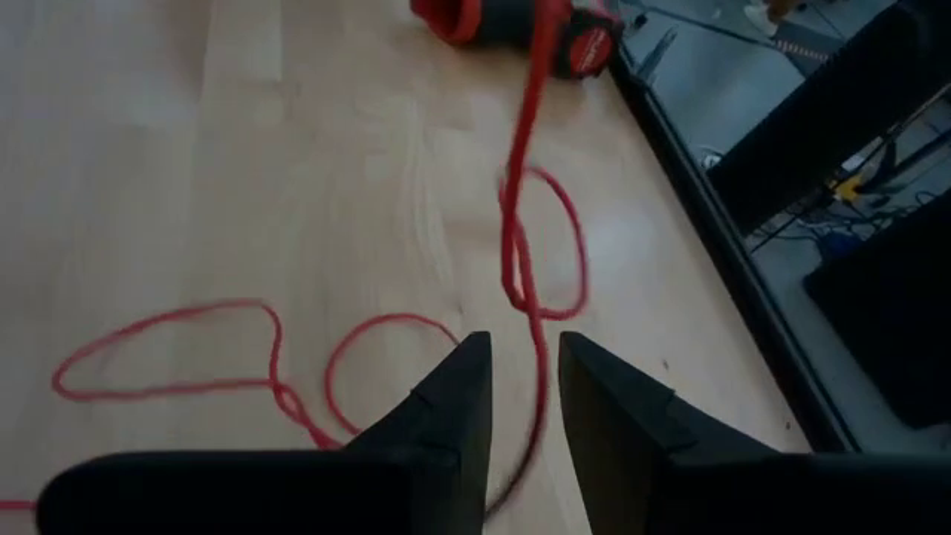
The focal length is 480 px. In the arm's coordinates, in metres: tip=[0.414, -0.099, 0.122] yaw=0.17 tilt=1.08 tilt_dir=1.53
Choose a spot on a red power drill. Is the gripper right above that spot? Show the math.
Red power drill: at (502, 30)
Going straight down, the gripper lands at: (397, 486)
Gap right in the image ≈ 0.037 m
Gap up in the image ≈ 0.340 m
Image right, in the arm's axes = (cos(yaw), sin(yaw)) = (cos(0.17), sin(0.17)) = (0.986, 0.169)
Image up, in the arm's axes = (-sin(yaw), cos(yaw)) = (-0.169, 0.986)
Move = gap right × image right + gap up × image up = 0.037 × (0.986, 0.169) + 0.340 × (-0.169, 0.986) = (-0.021, 0.341) m
Goal = tip + move = (0.414, -0.099) + (-0.021, 0.341) = (0.393, 0.242) m
Length of the move = √((-0.021)² + 0.341²) = 0.342 m
Lined up (within 0.02 m)? 0.342 ≥ 0.02, so no
